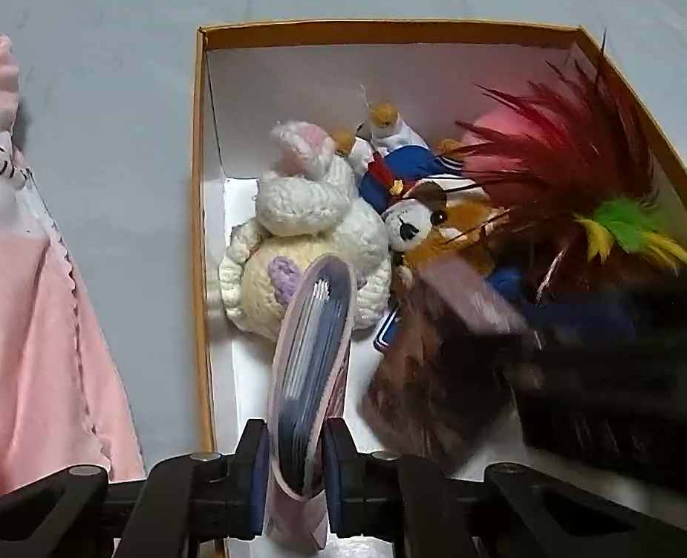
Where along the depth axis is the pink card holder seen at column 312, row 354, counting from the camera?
approximately 14.8 centimeters
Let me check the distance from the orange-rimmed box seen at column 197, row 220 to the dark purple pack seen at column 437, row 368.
approximately 10.1 centimeters
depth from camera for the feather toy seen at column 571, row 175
approximately 24.8 centimeters
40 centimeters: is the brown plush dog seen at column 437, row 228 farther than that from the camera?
no
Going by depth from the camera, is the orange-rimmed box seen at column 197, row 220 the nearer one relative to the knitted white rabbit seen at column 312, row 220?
yes
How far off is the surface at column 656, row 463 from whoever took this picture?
approximately 8.9 centimeters
